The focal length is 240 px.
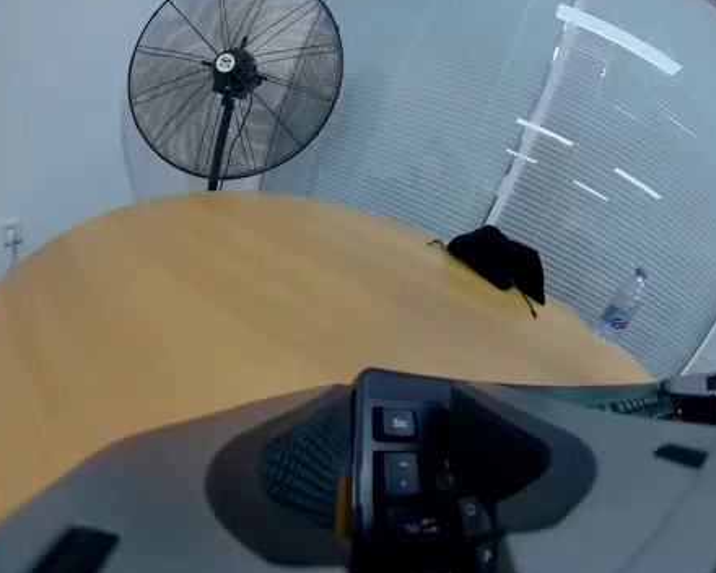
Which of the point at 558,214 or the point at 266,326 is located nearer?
the point at 266,326

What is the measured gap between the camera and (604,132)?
17.84 inches

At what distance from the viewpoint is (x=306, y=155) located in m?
1.000

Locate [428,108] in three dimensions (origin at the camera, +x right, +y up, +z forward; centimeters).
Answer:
(23.1, 62.9, 71.2)

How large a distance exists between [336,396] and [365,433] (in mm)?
21

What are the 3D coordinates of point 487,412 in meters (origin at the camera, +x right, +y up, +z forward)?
(0.040, -0.042, 0.068)

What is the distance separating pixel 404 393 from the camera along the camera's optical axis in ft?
0.329

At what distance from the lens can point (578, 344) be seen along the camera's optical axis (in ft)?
1.127

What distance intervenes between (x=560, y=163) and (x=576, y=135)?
0.113 m

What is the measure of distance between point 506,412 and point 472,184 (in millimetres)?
836

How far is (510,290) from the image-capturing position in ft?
1.548

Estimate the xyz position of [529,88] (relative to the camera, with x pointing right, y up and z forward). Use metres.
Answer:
(0.537, 0.647, 0.531)

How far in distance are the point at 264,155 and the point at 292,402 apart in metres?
0.989

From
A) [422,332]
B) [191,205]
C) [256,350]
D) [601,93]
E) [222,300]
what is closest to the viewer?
[256,350]

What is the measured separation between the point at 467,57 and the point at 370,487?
3.496ft

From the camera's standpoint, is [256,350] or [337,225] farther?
[337,225]

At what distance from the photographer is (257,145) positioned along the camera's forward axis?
2.682 feet

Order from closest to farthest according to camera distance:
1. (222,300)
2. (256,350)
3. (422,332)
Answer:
(256,350)
(222,300)
(422,332)

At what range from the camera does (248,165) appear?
0.839 meters

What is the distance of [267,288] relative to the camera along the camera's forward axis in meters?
0.223

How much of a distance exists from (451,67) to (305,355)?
3.253ft

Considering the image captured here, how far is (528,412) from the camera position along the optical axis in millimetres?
57

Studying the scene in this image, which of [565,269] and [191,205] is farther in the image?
[565,269]
